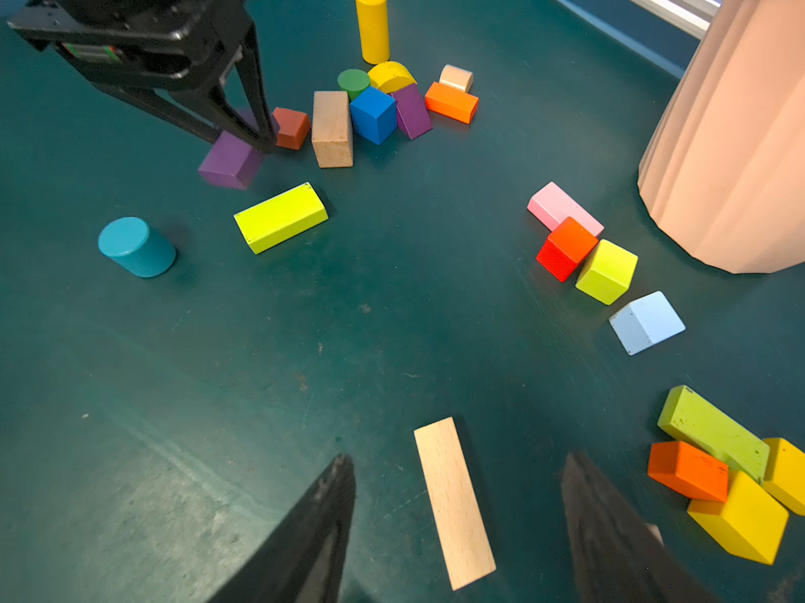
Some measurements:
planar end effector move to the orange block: 0.5 cm to the left, 8.9 cm up
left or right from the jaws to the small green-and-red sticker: left
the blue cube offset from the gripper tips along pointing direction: 27.1 cm
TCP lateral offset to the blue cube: 7.2 cm to the left
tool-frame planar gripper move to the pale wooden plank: 0.1 cm to the left, 10.1 cm down
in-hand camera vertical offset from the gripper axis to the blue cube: 7.9 cm up
